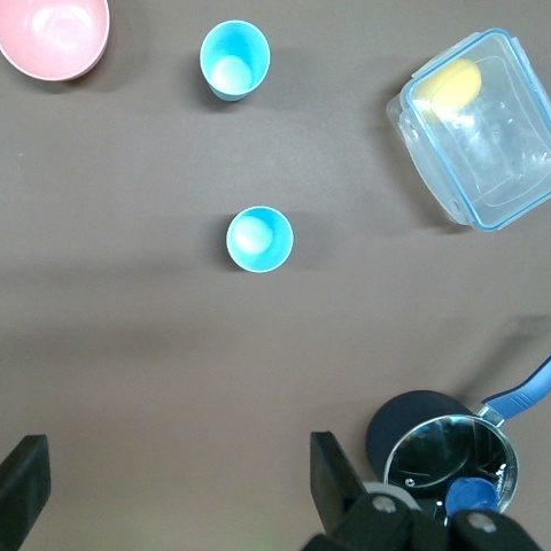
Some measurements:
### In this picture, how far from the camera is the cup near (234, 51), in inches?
I'd estimate 20.8 inches.

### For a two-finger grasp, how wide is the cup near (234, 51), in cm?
Roughly 8.4 centimetres.

